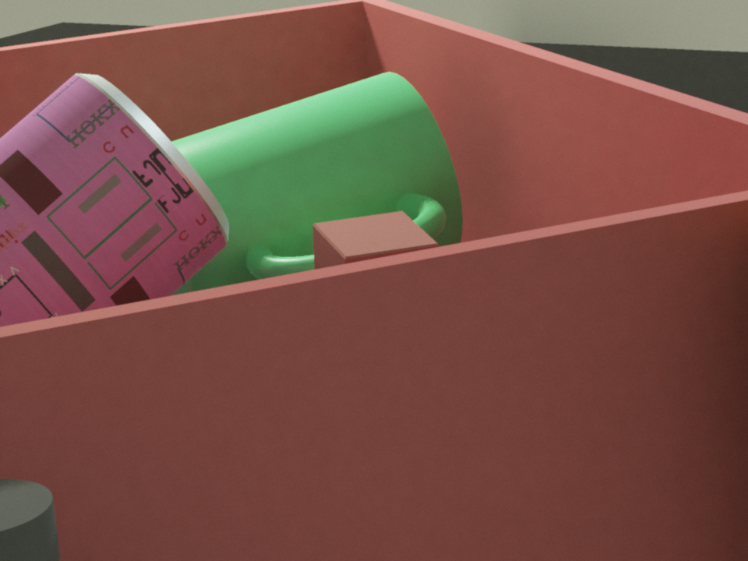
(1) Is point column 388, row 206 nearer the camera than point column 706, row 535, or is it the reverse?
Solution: Point column 706, row 535
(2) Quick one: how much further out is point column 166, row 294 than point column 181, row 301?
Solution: ~18.1 centimeters
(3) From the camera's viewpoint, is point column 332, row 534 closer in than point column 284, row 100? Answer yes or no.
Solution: Yes
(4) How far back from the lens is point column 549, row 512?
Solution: ~52.0 centimeters
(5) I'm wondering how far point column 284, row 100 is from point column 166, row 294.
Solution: ~24.8 centimeters
